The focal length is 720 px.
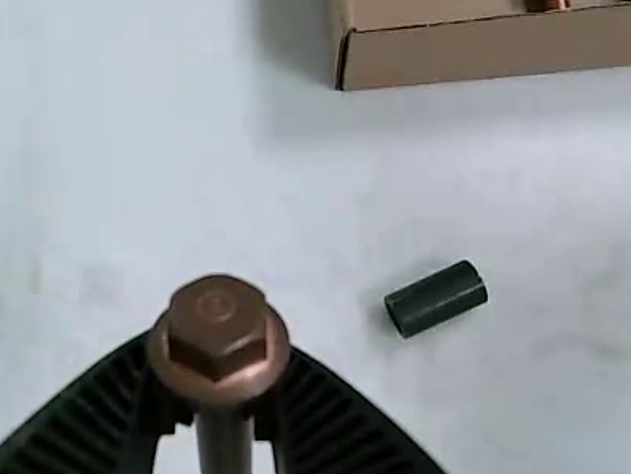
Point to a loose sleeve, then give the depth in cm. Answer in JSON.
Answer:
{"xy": [436, 301], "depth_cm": 26.7}

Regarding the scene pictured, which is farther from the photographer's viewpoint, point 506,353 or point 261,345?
point 506,353

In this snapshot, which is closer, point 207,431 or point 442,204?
point 207,431

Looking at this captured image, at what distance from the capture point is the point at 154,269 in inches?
11.20

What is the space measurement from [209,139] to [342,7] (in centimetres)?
7.7

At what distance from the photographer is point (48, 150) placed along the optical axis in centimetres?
29.6

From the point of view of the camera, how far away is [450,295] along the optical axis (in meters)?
0.267

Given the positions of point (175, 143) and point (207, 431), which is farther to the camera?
point (175, 143)

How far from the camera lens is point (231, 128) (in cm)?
29.8

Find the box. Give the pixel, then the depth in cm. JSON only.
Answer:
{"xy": [536, 42], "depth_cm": 27.3}

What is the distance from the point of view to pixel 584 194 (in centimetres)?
29.2

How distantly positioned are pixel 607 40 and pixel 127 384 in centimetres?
23.4

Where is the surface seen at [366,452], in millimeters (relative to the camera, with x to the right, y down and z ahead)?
(7, 29, 98)

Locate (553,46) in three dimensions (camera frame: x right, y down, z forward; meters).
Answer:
(0.089, -0.071, 0.279)

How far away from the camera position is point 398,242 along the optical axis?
0.288 meters

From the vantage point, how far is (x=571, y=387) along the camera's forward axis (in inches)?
10.84

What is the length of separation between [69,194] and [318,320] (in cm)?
11.6

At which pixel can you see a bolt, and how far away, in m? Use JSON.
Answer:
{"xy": [218, 387], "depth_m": 0.110}

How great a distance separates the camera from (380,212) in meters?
0.290
